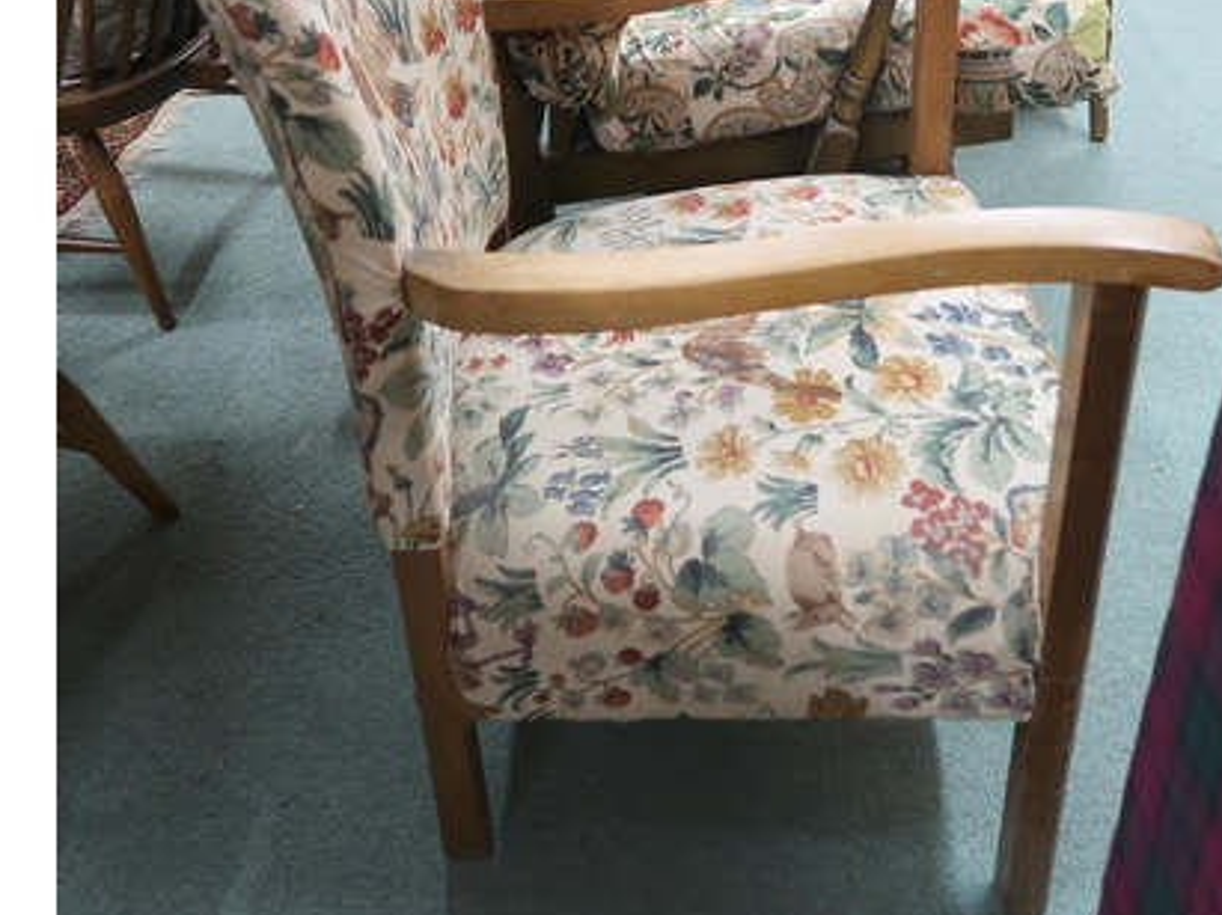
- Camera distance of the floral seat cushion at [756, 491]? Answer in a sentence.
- Measured from the camera, the floral seat cushion at [756, 491] is 4.6 ft away.
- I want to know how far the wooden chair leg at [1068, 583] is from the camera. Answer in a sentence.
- Along the camera's viewing axis, the wooden chair leg at [1068, 583] is 4.5 ft out.
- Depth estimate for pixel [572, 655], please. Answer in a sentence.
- From the viewpoint of this photo, pixel [572, 655] is 4.6 ft away.
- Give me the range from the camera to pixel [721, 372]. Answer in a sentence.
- Measured from the camera, pixel [721, 372] is 5.0 ft away.
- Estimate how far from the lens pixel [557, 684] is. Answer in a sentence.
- Along the camera's viewing axis, pixel [557, 684] is 4.7 ft out.
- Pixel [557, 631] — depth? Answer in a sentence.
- Pixel [557, 631] has a depth from the camera of 4.6 ft.
